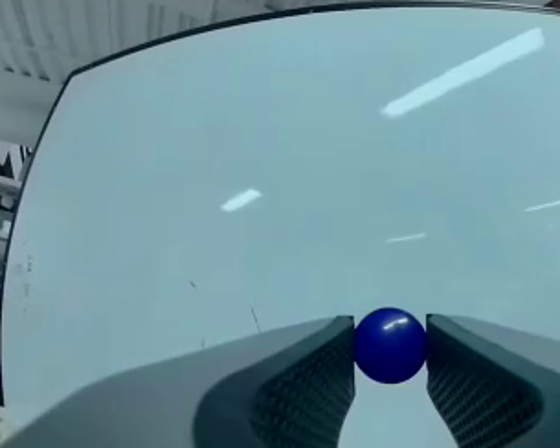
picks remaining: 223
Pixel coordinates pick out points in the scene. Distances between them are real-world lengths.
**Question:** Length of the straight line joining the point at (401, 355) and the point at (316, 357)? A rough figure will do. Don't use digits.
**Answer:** Four centimetres

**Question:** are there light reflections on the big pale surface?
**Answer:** Yes, several bright streaks

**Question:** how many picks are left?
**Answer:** There are 223 picks left.

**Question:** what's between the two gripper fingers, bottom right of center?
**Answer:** A shiny dark blue ball

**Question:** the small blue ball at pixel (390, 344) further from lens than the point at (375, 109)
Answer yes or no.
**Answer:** No

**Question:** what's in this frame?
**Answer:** A gripper's two dark textured fingers are around a round, shiny item in front of a large, pale glossy panel with light reflections.

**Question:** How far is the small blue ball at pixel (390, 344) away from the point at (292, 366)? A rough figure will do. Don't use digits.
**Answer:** Four centimetres

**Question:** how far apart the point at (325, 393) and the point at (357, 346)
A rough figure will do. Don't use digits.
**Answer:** Two centimetres

